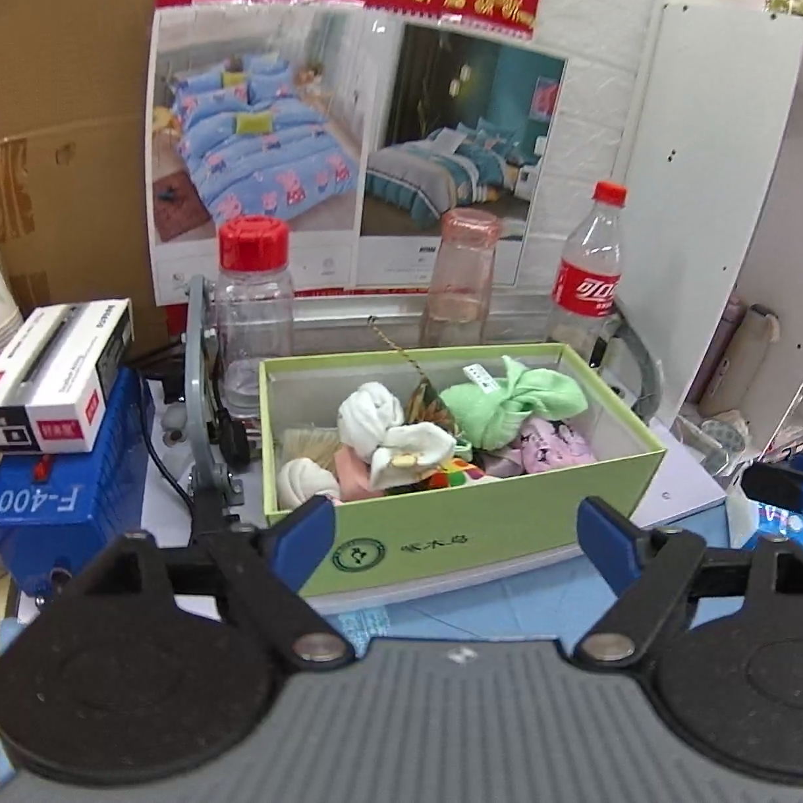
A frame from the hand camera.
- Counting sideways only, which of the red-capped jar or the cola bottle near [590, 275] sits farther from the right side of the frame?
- the red-capped jar
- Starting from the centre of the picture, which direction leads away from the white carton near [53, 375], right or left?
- right
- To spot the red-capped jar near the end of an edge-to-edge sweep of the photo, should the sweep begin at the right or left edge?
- right
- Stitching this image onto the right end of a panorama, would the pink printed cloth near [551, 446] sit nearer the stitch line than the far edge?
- no
